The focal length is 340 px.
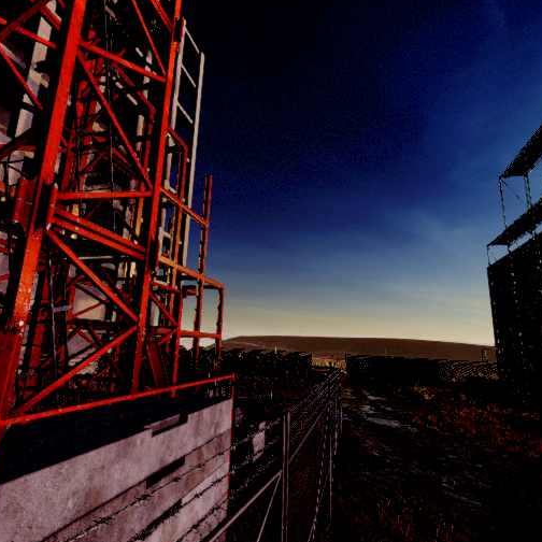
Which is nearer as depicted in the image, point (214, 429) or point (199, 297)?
point (214, 429)

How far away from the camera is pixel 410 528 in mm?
6557

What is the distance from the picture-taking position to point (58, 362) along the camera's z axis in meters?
9.25

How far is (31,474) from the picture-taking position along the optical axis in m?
2.37

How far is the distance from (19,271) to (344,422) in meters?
15.4

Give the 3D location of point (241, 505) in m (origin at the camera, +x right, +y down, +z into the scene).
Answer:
(-0.19, 1.42, 2.10)

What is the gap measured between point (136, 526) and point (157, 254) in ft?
13.1

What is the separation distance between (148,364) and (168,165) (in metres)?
24.6

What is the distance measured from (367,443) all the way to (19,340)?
39.5 ft

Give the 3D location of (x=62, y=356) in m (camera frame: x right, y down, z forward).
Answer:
(-5.94, 2.42, 9.38)

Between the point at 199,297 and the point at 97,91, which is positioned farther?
the point at 199,297

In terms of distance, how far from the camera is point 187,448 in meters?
4.62

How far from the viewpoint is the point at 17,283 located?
12.2 ft

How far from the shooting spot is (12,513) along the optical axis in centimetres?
223

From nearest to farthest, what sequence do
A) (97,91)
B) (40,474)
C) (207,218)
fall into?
(40,474), (97,91), (207,218)

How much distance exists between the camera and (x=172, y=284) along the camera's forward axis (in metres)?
20.3

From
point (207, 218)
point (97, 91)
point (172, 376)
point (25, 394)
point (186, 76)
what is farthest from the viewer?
point (186, 76)

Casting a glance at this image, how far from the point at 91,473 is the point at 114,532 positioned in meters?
0.76

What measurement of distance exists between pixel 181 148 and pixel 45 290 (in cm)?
1786

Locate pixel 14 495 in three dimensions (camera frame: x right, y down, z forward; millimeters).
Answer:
(-1758, 1528, 2247)

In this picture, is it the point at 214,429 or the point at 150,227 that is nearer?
the point at 214,429

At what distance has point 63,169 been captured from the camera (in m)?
7.08

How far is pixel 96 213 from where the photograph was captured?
74.4 ft
